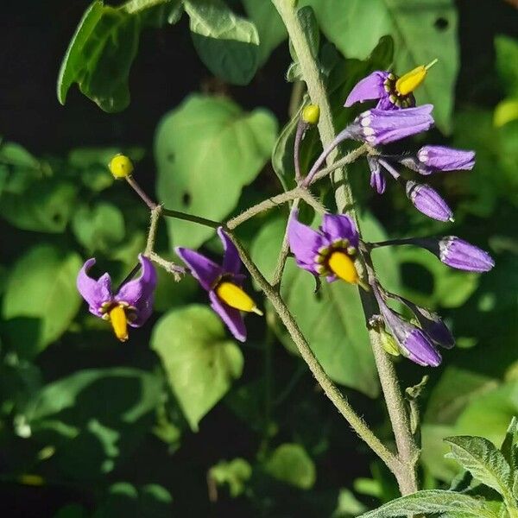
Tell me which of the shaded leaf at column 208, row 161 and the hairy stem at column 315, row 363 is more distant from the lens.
The shaded leaf
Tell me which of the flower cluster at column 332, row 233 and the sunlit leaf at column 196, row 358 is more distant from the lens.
The sunlit leaf
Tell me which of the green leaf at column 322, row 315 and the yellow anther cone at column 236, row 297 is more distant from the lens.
The green leaf
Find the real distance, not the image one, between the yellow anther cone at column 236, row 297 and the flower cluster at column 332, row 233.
1.6cm
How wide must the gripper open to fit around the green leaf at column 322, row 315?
2.0cm
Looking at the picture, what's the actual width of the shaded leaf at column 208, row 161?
1.7cm
